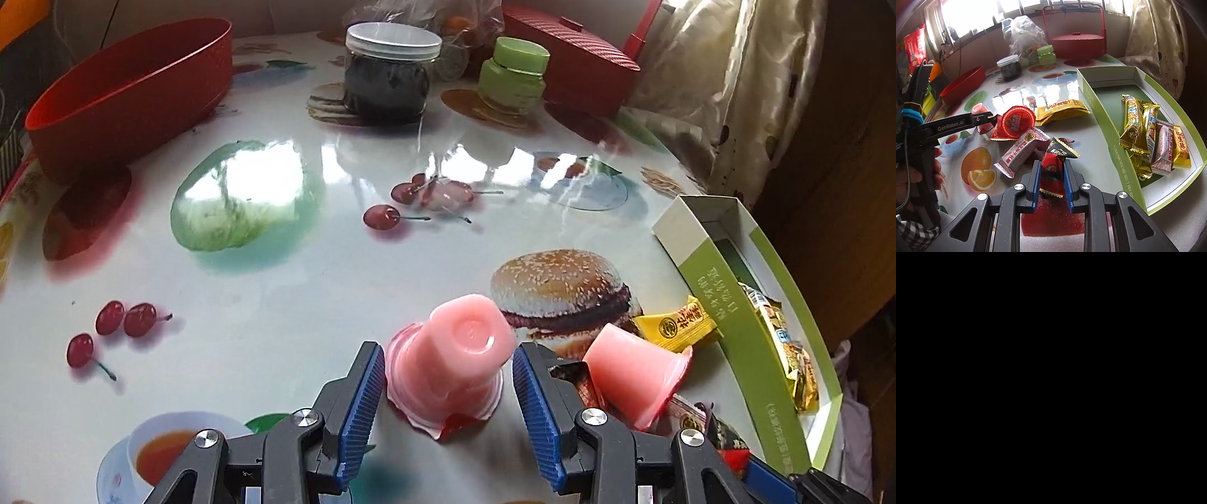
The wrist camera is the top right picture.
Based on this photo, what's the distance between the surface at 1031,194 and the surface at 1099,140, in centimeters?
It comes to 10.8 cm.
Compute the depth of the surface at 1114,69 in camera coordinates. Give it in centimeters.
The depth is 20.9 cm.
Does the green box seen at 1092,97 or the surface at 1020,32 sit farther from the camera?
The surface at 1020,32 sits farther back.
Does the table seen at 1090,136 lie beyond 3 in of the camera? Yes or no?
Yes.
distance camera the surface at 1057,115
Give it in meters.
I'd say 0.168 m.
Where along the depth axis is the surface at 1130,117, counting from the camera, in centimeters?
Maybe 11.4 cm.
